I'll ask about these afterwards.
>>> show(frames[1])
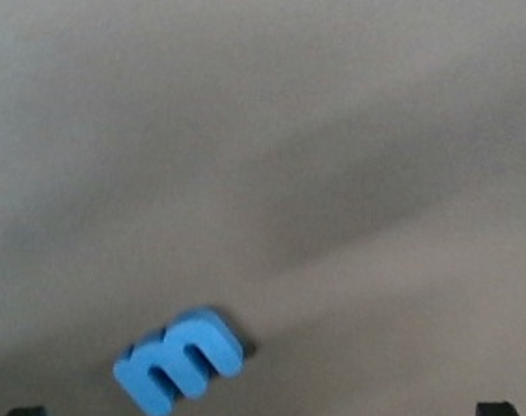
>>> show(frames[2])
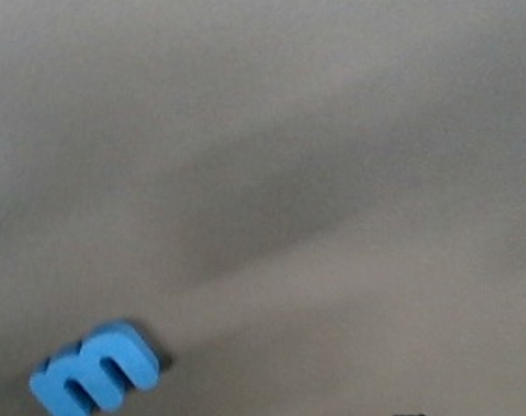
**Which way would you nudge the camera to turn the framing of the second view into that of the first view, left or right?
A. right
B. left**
B

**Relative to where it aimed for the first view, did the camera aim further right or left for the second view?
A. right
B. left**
A

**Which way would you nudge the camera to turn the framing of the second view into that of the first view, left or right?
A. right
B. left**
B

